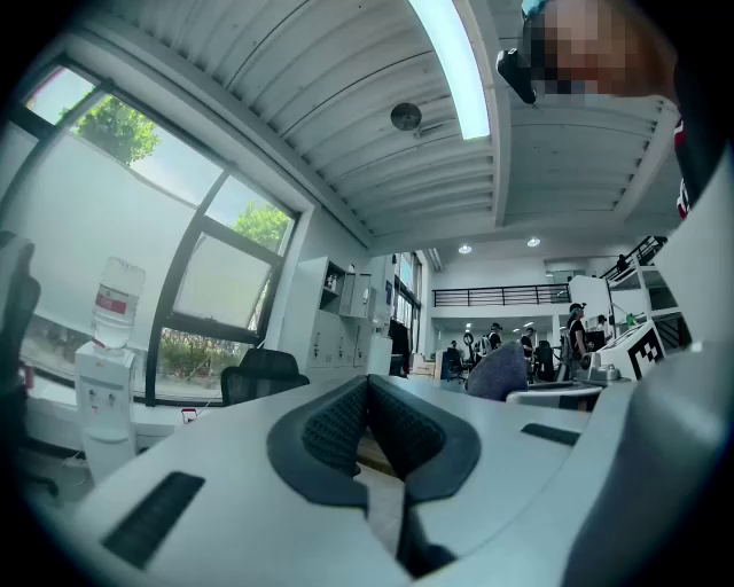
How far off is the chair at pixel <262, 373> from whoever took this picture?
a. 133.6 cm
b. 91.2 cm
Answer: b
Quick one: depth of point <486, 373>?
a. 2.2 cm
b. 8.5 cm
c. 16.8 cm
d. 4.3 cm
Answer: c
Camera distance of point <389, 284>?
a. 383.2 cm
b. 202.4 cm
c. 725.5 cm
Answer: a
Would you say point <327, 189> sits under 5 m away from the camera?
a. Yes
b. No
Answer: a
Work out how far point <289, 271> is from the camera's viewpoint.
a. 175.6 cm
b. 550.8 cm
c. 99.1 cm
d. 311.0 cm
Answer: a
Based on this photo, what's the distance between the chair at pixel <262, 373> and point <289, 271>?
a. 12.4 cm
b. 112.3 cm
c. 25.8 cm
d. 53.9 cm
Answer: b
